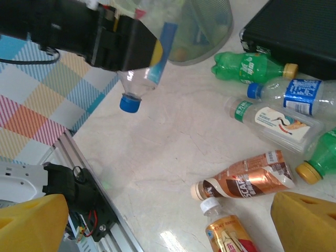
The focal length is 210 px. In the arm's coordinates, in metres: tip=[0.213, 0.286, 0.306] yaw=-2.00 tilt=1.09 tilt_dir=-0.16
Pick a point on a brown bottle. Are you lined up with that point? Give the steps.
Brown bottle: at (247, 181)
Where the gripper would land, going straight down: (258, 239)
Offset right in the image: about 0.009 m, ignoring height (the point only appears left of the landing spot because of the viewpoint)
Offset up in the image: about 0.074 m
Image right, in the arm's axes = (cos(yaw), sin(yaw)) = (cos(-2.00), sin(-2.00)) = (-0.416, -0.909)
Image up, in the arm's axes = (-sin(yaw), cos(yaw)) = (0.909, -0.416)
Move = offset right * image right + offset up * image up = 0.009 * (-0.416, -0.909) + 0.074 * (0.909, -0.416) = (0.064, -0.039) m
Goal = tip + move = (0.213, 0.286) + (0.064, -0.039) = (0.277, 0.247) m
Distance to move = sqrt(0.064^2 + (-0.039)^2) = 0.075 m
Lined up (within 0.02 m)? 0.075 >= 0.02, so no
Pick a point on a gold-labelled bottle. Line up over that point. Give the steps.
Gold-labelled bottle: at (226, 233)
Where the gripper would land, going straight down: (258, 239)
Offset right in the image: about -0.034 m
Offset up in the image: about 0.007 m
Image right, in the arm's axes = (cos(yaw), sin(yaw)) = (cos(-2.00), sin(-2.00)) = (-0.416, -0.909)
Image up, in the arm's axes = (-sin(yaw), cos(yaw)) = (0.909, -0.416)
Move = offset right * image right + offset up * image up = -0.034 * (-0.416, -0.909) + 0.007 * (0.909, -0.416) = (0.021, 0.028) m
Goal = tip + move = (0.213, 0.286) + (0.021, 0.028) = (0.234, 0.314) m
Distance to move = sqrt(0.021^2 + 0.028^2) = 0.035 m
Lined up before the move (within 0.02 m)? 0.035 >= 0.02, so no
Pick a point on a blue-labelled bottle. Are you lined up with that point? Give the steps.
Blue-labelled bottle: at (304, 97)
Where the gripper would land, going straight down: (258, 239)
Offset right in the image: about 0.121 m
Offset up in the image: about 0.186 m
Image right, in the arm's axes = (cos(yaw), sin(yaw)) = (cos(-2.00), sin(-2.00)) = (-0.416, -0.909)
Image up, in the arm's axes = (-sin(yaw), cos(yaw)) = (0.909, -0.416)
Move = offset right * image right + offset up * image up = 0.121 * (-0.416, -0.909) + 0.186 * (0.909, -0.416) = (0.119, -0.187) m
Goal = tip + move = (0.213, 0.286) + (0.119, -0.187) = (0.332, 0.099) m
Distance to move = sqrt(0.119^2 + (-0.187)^2) = 0.222 m
Lined up (within 0.02 m)? 0.222 >= 0.02, so no
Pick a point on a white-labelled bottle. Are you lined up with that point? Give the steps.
White-labelled bottle: at (273, 118)
Where the gripper would land, going straight down: (258, 239)
Offset right in the image: about 0.069 m
Offset up in the image: about 0.161 m
Image right, in the arm's axes = (cos(yaw), sin(yaw)) = (cos(-2.00), sin(-2.00)) = (-0.416, -0.909)
Image up, in the arm's axes = (-sin(yaw), cos(yaw)) = (0.909, -0.416)
Move = offset right * image right + offset up * image up = 0.069 * (-0.416, -0.909) + 0.161 * (0.909, -0.416) = (0.118, -0.130) m
Goal = tip + move = (0.213, 0.286) + (0.118, -0.130) = (0.331, 0.156) m
Distance to move = sqrt(0.118^2 + (-0.130)^2) = 0.176 m
Lined up (within 0.02 m)? 0.176 >= 0.02, so no
